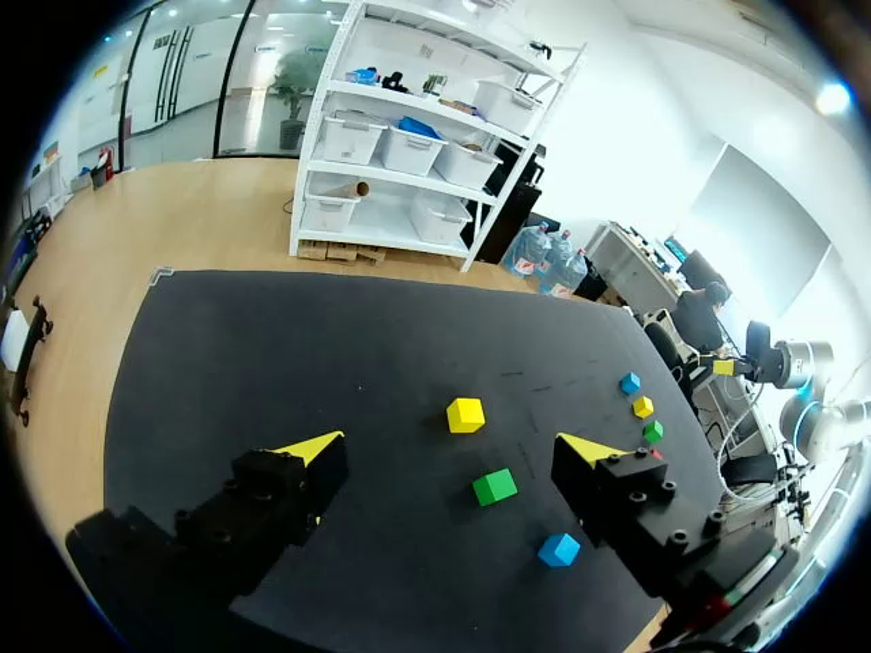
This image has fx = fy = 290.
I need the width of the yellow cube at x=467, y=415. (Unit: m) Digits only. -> 0.040
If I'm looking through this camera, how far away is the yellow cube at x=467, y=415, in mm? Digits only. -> 298
